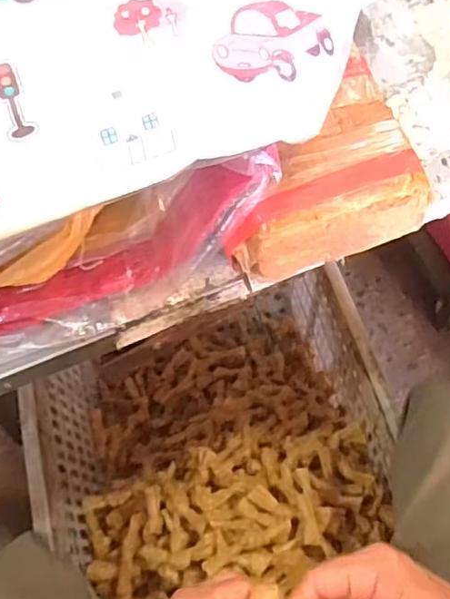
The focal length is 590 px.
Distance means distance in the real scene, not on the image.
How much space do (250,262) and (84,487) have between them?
1.556ft

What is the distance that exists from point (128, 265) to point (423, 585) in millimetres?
242

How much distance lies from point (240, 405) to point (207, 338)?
186mm

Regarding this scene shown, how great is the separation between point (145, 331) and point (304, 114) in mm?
167

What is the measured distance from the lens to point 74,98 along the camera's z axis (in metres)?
0.289

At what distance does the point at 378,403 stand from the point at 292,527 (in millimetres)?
150

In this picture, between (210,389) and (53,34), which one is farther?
(210,389)

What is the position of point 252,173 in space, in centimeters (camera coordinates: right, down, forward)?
(1.5, -7.0, 32.5)

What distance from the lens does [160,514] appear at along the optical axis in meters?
0.639

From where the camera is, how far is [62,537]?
2.003 ft

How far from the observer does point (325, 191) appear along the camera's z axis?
0.338 m

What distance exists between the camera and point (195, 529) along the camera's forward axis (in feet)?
2.014

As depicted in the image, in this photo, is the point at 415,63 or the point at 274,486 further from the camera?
the point at 274,486

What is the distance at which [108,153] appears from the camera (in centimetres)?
28.9

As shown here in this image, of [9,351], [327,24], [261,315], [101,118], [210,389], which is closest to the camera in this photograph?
[101,118]

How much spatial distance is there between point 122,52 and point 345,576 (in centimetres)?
29.6

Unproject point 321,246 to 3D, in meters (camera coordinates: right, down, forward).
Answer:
(0.058, -0.032, 0.353)

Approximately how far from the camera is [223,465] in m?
0.666

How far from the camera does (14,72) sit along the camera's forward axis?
0.293 m

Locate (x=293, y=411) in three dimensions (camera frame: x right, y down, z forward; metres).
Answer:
(0.084, 0.136, 0.730)

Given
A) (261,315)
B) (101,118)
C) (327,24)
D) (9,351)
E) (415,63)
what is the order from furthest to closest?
1. (261,315)
2. (415,63)
3. (9,351)
4. (327,24)
5. (101,118)

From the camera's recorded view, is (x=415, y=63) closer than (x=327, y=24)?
No

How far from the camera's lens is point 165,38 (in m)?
0.299
